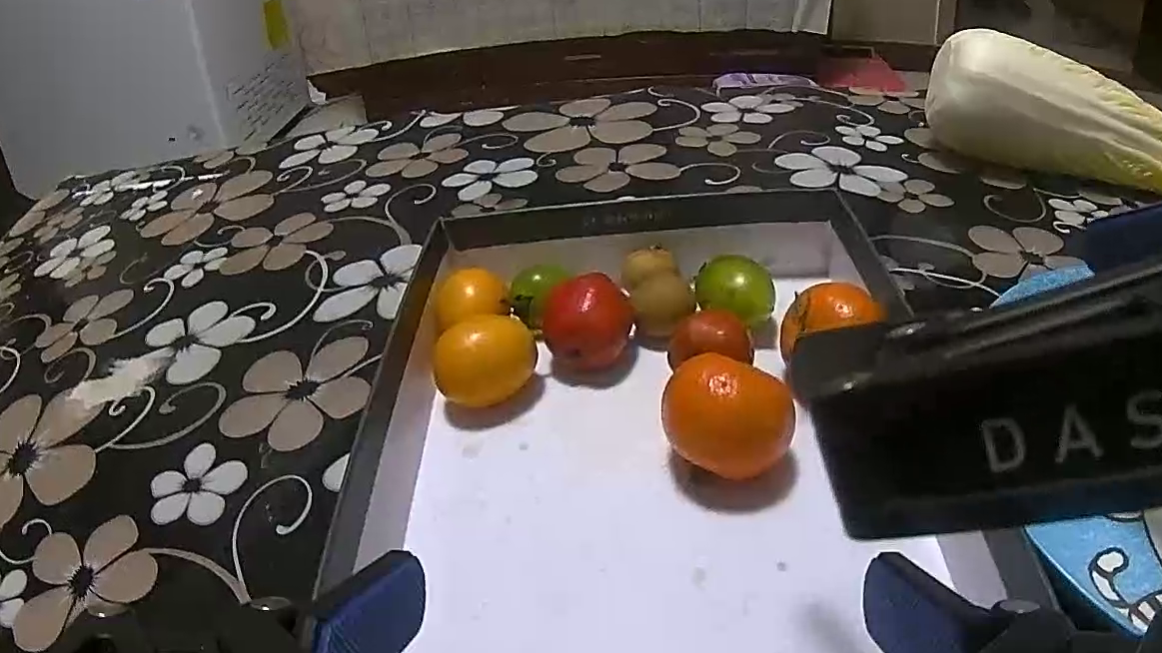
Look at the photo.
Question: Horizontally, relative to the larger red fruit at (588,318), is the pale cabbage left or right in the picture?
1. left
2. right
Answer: 2. right

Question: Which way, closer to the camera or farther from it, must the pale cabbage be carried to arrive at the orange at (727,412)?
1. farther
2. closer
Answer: 2. closer

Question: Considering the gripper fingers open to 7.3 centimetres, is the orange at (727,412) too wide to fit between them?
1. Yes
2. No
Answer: 2. No

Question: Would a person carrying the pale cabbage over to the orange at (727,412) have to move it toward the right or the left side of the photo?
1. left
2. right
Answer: 1. left

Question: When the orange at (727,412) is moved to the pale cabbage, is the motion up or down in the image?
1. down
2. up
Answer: 2. up

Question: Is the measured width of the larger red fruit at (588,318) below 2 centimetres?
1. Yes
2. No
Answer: 2. No

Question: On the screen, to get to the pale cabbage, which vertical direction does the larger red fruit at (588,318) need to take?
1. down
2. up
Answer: 2. up

